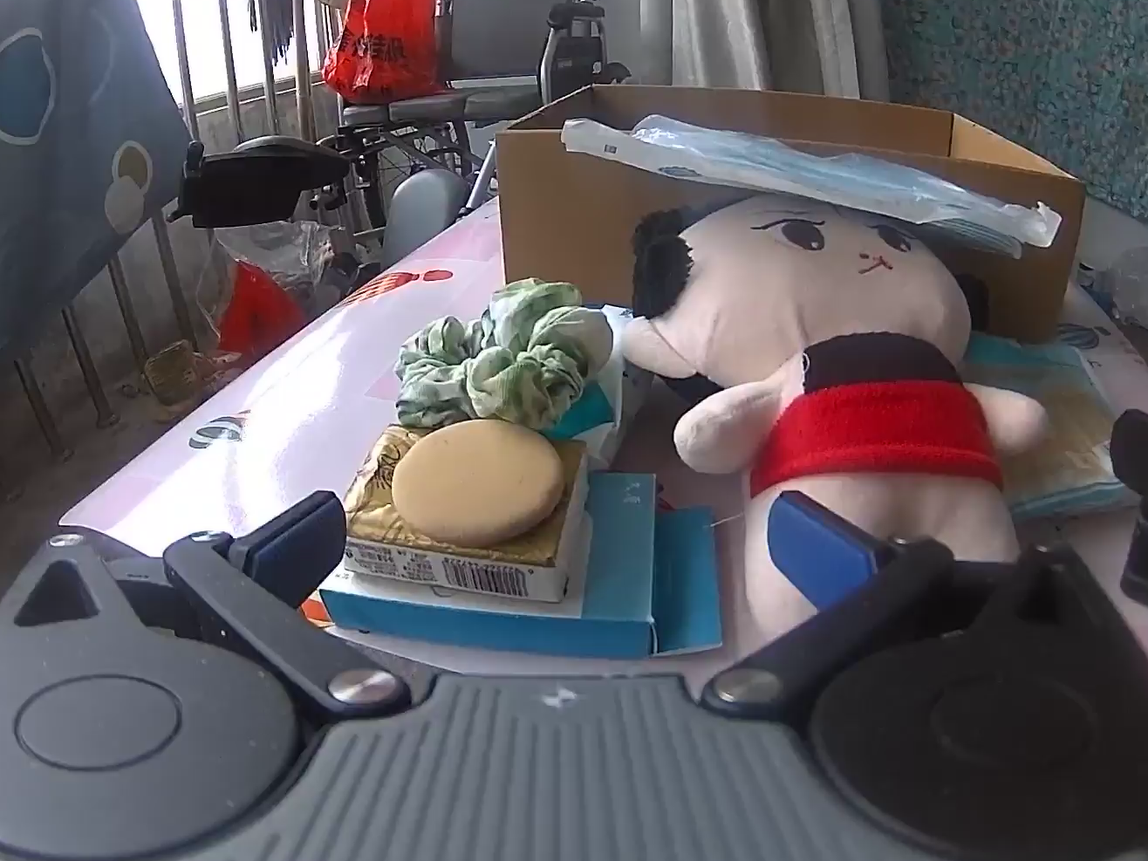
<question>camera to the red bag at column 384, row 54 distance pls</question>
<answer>117.2 cm</answer>
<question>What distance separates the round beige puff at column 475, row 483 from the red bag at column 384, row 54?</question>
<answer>121.0 cm</answer>
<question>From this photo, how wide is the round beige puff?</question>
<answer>5.0 cm</answer>
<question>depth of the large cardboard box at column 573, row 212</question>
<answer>37.0 cm</answer>
